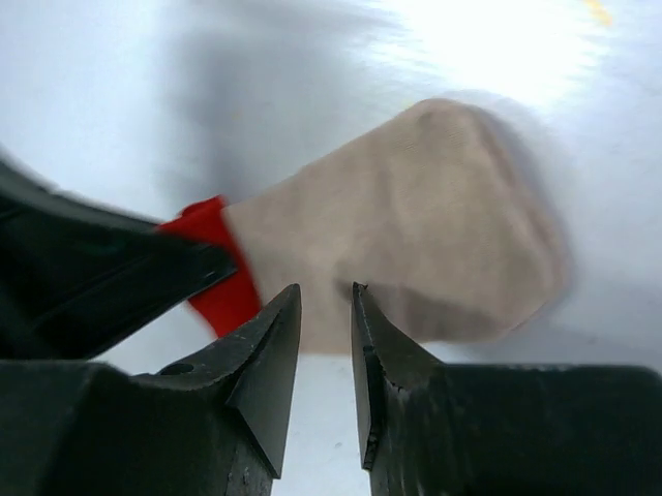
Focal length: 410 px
Input: When the beige sock is moved to the red cuff, does it go right or left in the photo?
Output: left
Input: Toward the beige sock in the image: is the red cuff moved up or down?
Output: up
Input: Is the gripper's fingertip position short of the beige sock after moving 2 inches forward?
Output: no
Input: Would the fingertips undershoot the level of the red cuff were the gripper moved 0.4 inches forward along its axis?
Output: yes
